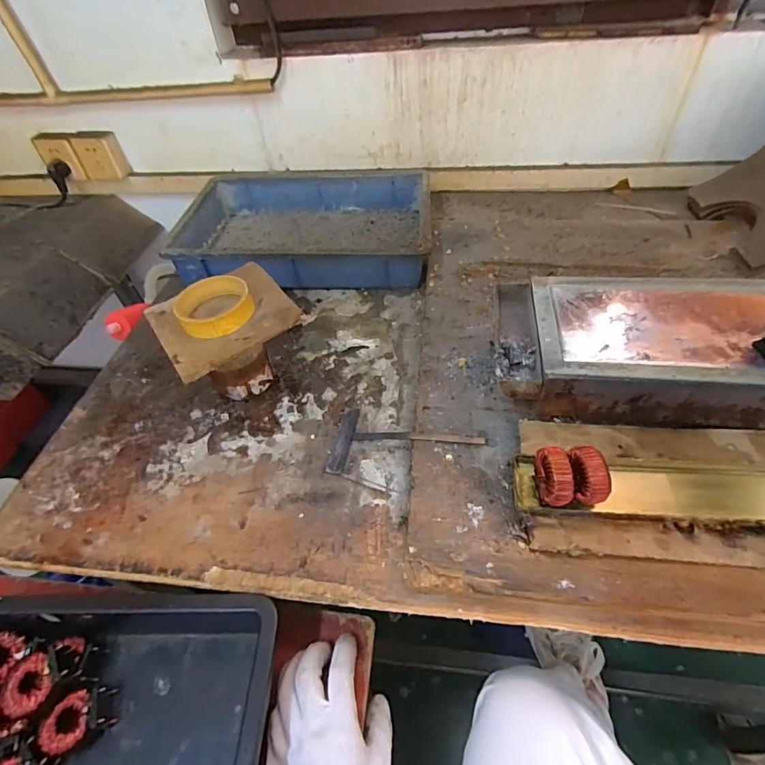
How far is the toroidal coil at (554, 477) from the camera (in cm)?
41.0
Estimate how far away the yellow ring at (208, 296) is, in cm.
51.1
